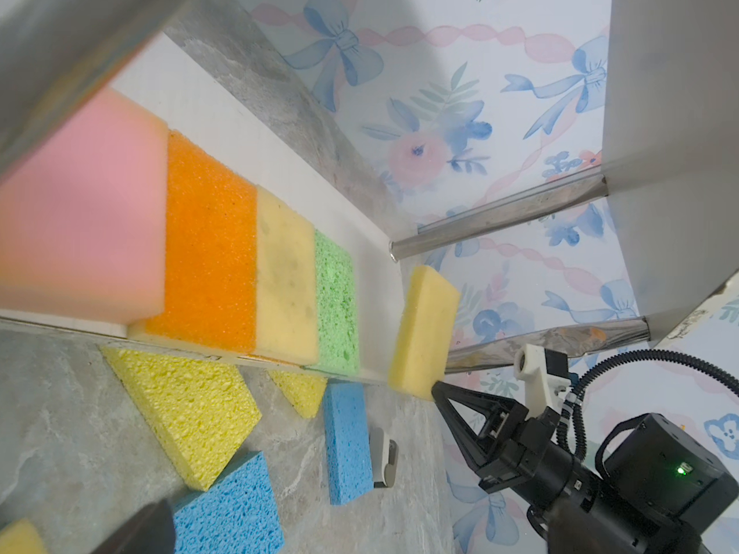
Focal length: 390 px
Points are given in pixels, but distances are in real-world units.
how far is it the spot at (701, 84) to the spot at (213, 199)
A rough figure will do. About 26 centimetres
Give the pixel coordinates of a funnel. No funnel in view
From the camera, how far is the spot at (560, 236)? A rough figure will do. About 85 centimetres
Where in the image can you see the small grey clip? (385, 457)
